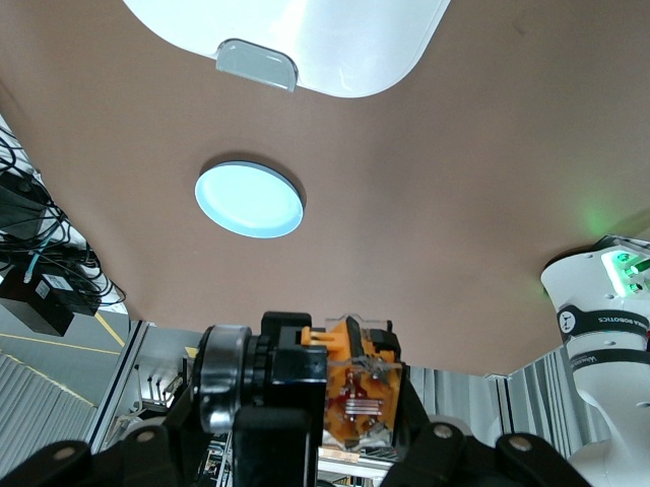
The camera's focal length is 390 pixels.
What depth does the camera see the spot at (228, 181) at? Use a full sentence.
The estimated depth of the spot at (228, 181) from the camera is 64.8 centimetres.

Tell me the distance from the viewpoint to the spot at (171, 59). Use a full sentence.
The distance between the camera and the spot at (171, 59) comes out to 48.1 centimetres.

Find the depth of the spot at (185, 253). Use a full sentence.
Along the camera's viewing axis, the spot at (185, 253) is 85.7 centimetres out.

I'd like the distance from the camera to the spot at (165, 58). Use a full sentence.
The depth of the spot at (165, 58) is 48.2 centimetres.

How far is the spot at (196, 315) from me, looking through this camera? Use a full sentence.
The camera is separated from the spot at (196, 315) by 113.4 centimetres.

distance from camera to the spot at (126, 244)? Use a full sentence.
The camera is separated from the spot at (126, 244) by 86.0 centimetres.

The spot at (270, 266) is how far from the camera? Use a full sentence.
The depth of the spot at (270, 266) is 85.7 centimetres.

